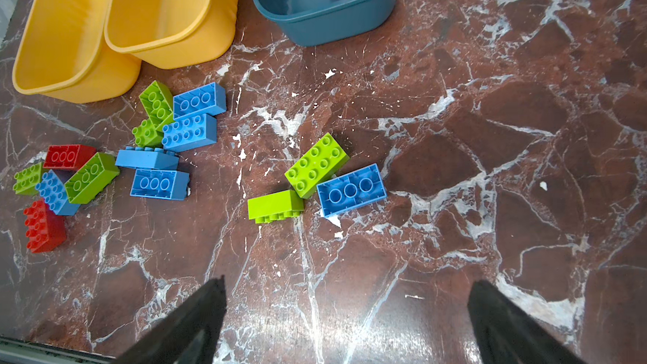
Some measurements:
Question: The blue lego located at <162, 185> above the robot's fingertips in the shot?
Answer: Yes

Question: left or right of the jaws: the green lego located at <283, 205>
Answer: Left

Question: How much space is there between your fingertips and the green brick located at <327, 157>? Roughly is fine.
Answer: Approx. 7 inches

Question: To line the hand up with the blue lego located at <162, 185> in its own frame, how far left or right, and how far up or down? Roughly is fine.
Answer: Left: 9 inches, down: 3 inches

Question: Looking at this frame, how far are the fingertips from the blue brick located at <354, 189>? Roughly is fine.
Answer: Approx. 6 inches

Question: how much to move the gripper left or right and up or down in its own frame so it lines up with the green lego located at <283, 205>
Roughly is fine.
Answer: Left: 2 inches, down: 3 inches

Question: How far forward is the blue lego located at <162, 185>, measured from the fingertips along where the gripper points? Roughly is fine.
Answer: Approx. 8 inches

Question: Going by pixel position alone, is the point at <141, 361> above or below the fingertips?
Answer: Below

